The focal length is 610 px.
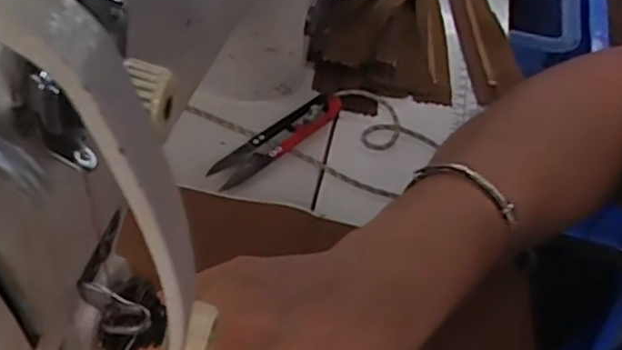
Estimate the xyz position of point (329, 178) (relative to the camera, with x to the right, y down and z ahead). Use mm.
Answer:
(11, 2, 381)

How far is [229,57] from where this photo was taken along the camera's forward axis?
38.3 cm

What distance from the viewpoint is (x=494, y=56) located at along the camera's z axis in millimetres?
487

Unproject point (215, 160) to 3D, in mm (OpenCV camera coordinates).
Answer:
(-60, -9, 381)

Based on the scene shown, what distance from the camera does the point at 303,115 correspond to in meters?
0.404

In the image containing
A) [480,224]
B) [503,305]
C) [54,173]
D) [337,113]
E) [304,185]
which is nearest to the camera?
[54,173]

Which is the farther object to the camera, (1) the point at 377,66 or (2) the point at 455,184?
(1) the point at 377,66

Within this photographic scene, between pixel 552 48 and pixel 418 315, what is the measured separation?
0.426 m

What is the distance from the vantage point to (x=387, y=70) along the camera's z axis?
42.7 cm

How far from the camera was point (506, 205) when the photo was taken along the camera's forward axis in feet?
0.983

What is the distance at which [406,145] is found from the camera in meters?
0.403

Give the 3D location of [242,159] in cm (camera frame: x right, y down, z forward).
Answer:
(-4.2, -0.9, 37.4)

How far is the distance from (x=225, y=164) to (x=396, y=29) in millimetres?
174

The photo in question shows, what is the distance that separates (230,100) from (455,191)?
6.92 inches

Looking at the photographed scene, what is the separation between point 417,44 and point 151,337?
35.2 centimetres

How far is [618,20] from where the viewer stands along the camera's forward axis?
2.477 ft

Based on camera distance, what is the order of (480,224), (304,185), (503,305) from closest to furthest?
(480,224) < (503,305) < (304,185)

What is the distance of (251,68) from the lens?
0.393 m

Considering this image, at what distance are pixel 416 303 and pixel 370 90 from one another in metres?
0.194

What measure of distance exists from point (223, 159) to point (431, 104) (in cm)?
15.2

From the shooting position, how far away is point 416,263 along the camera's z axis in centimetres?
26.5

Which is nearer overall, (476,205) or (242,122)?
(476,205)

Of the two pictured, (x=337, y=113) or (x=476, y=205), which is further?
(x=337, y=113)
